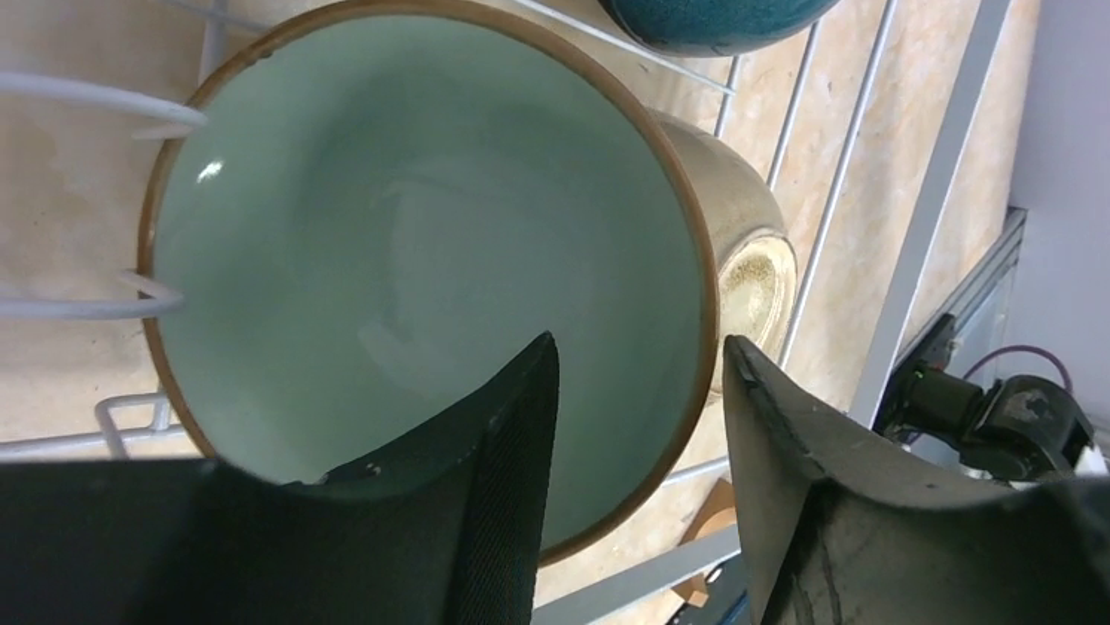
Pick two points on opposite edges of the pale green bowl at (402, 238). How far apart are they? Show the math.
Actual size ≈ 12.3 cm
Opposite edges: (153, 171), (718, 350)
Apparent size = √((718 - 153)² + (350 - 171)²) = 593 px
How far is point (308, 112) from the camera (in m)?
0.138
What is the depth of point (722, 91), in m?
0.309
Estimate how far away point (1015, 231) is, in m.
0.781
